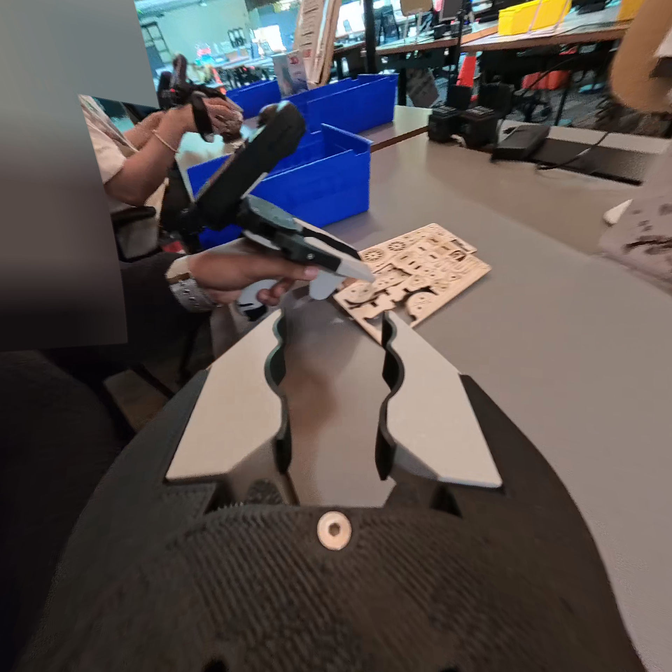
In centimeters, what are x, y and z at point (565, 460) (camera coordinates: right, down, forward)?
(15.9, 8.6, 19.5)

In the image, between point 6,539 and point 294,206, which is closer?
point 6,539

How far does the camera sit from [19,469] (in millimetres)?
172

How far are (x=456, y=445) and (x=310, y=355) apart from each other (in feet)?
0.78

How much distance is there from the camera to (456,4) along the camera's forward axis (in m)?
2.64

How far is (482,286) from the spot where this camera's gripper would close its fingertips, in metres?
0.24

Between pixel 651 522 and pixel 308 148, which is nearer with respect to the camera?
pixel 651 522

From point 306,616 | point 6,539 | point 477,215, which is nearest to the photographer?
point 306,616

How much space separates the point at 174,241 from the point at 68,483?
905mm

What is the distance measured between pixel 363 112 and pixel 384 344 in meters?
0.91

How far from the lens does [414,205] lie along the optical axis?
479 mm

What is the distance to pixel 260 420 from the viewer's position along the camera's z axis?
0.07 meters

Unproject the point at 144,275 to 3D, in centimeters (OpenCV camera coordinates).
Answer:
(-20.3, -6.4, 30.0)

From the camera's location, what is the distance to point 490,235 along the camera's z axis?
15.15 inches

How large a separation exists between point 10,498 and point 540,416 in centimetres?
34.9

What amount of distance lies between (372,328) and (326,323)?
57mm

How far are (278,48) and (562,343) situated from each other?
18.412 feet

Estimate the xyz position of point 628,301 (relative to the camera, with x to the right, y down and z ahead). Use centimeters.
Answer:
(28.2, -3.3, 27.1)

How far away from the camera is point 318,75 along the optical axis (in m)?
0.93

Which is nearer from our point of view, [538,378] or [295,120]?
[295,120]

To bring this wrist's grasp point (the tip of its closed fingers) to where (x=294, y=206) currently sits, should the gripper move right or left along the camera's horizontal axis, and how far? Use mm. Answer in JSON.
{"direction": "left", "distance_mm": 64}

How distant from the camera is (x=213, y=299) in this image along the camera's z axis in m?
0.30

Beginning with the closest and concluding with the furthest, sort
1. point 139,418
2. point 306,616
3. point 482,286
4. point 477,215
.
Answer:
point 306,616 < point 482,286 < point 477,215 < point 139,418

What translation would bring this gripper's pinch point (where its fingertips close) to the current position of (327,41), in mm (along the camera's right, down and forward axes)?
(-26, -901, 723)

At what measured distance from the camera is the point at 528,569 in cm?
4.6

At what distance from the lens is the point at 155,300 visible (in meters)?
0.30

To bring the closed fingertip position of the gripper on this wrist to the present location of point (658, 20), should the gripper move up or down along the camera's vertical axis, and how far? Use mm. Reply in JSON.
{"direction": "up", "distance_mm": 267}
